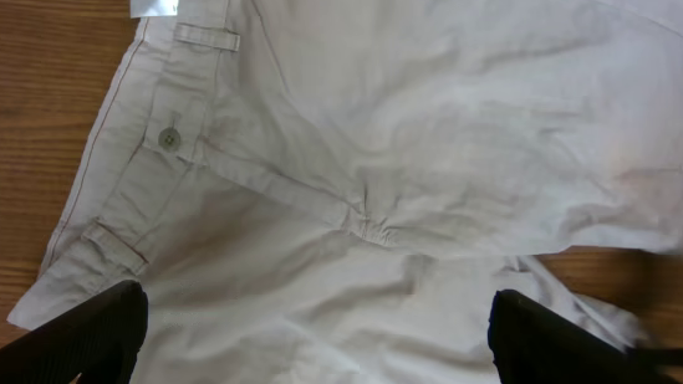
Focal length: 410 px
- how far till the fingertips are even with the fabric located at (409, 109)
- 26.5 cm
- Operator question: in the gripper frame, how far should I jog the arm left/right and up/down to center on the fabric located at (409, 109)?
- 7.7 cm right and 4.2 cm down
